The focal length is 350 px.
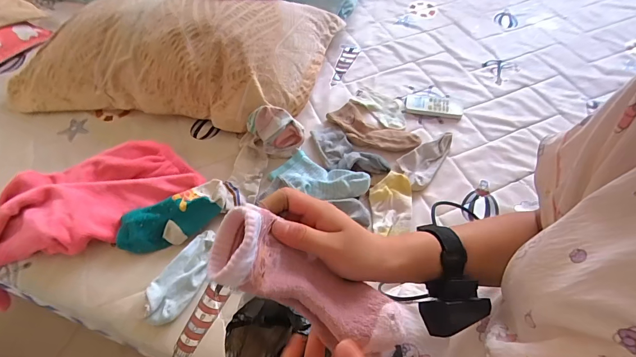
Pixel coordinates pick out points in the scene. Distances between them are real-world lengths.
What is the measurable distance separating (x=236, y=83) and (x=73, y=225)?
1.294 ft

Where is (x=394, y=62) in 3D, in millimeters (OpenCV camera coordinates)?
(201, -306, 912)

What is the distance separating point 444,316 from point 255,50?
0.628 m

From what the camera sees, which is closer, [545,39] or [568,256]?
[568,256]

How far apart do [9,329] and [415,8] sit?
1.616m

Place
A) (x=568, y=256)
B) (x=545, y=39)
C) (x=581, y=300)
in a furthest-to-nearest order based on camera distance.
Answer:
(x=545, y=39) > (x=568, y=256) > (x=581, y=300)

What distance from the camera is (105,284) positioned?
0.593 meters

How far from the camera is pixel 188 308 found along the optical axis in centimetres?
55.8

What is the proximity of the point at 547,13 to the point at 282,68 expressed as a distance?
0.882 metres

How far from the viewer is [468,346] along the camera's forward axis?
14.68 inches

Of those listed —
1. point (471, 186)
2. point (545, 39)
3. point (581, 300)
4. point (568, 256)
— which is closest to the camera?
point (581, 300)

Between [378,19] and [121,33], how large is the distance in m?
0.698

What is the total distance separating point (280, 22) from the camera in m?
0.801

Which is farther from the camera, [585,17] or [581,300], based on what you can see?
[585,17]

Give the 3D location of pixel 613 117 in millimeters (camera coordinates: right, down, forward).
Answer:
(211, -44, 247)

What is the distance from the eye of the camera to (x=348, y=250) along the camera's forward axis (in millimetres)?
281

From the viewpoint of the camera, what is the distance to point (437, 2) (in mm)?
1104

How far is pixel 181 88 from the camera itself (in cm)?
75.1

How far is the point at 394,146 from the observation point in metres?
0.734

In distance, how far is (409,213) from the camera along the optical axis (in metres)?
0.646

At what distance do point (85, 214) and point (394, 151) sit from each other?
602 millimetres

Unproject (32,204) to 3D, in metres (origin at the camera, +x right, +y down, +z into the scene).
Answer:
(-0.504, 0.046, 0.611)
